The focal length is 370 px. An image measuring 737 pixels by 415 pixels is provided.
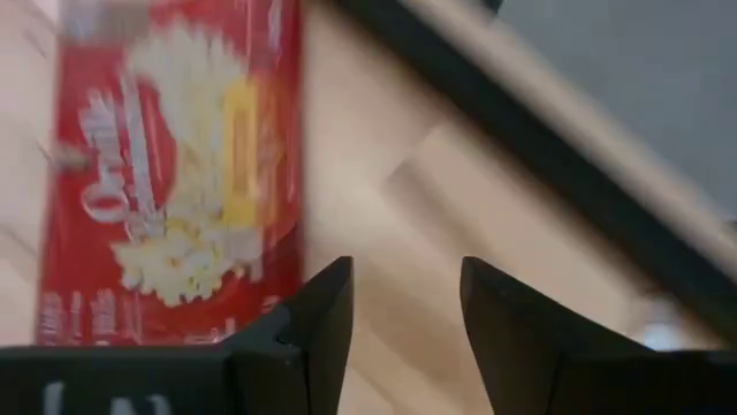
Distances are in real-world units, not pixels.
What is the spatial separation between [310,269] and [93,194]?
0.10 metres

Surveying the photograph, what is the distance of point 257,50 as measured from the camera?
16.1cm

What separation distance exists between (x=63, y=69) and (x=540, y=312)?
0.21 m

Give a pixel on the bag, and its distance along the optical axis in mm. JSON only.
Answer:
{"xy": [174, 183], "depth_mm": 154}

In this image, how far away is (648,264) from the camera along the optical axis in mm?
156

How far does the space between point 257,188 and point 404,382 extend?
0.333ft

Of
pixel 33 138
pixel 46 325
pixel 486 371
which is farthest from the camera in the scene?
pixel 33 138

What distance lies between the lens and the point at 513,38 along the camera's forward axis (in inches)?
7.17

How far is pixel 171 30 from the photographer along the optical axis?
163 millimetres

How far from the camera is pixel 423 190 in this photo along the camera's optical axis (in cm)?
16.7

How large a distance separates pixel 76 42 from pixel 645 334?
280 mm

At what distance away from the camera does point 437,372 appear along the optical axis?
156 millimetres

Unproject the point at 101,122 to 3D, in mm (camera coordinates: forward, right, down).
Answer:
(158, -116, -38)

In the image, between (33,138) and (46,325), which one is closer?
(46,325)

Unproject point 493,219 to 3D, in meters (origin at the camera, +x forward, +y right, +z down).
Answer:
(0.165, 0.054, 0.004)

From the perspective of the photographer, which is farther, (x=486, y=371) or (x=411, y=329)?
(x=411, y=329)

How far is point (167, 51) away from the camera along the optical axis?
0.16 metres

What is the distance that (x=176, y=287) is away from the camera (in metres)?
0.15
